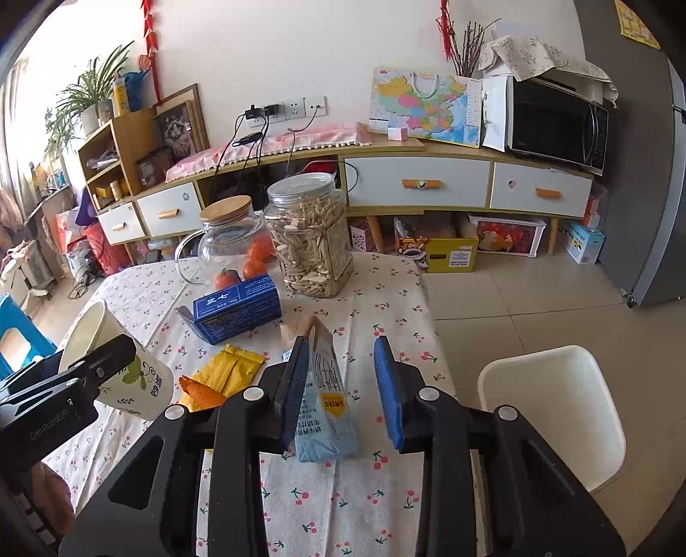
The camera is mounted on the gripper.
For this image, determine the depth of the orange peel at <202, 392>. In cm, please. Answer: 22.2
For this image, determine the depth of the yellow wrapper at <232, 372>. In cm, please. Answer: 26.6
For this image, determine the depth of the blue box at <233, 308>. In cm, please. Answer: 28.9
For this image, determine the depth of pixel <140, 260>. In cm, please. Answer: 118.3
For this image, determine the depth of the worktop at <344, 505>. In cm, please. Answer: 15.7
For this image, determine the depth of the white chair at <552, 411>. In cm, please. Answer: 32.5
